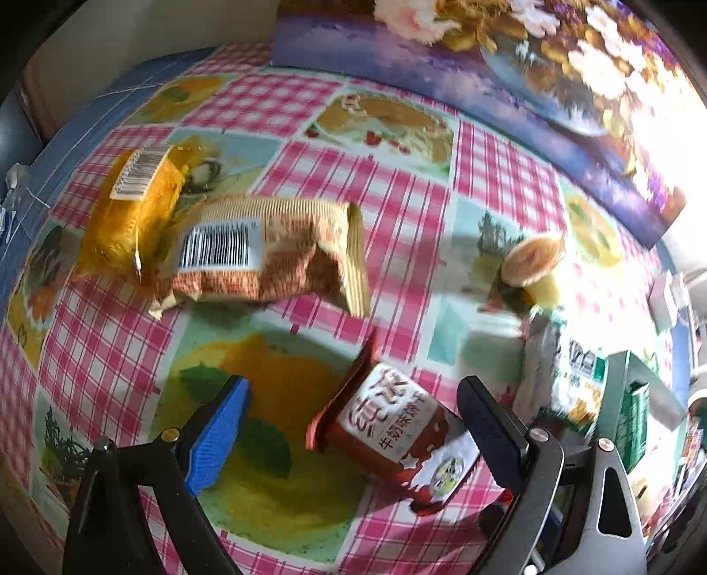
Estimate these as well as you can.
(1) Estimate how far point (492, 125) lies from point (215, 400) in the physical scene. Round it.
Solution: It's about 13 inches.
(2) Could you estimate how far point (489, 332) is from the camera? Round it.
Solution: That's 5 inches.
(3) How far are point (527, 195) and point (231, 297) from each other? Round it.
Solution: My estimate is 9 inches.
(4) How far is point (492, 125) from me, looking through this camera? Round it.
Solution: Its depth is about 8 inches.
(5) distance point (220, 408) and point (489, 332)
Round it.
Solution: I'd say 5 inches.
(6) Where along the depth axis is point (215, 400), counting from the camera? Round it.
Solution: The depth is 3 inches.
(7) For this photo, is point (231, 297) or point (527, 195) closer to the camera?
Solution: The closer one is point (231, 297).
